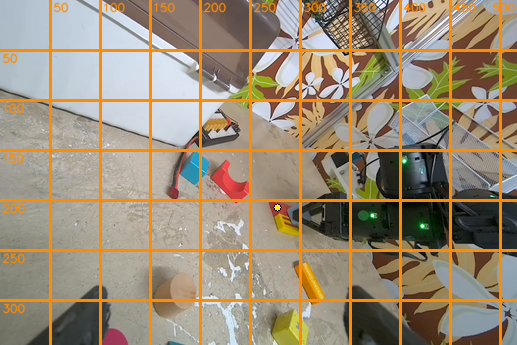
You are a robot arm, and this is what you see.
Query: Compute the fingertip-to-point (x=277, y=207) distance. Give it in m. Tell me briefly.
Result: Estimated at 0.389 m.
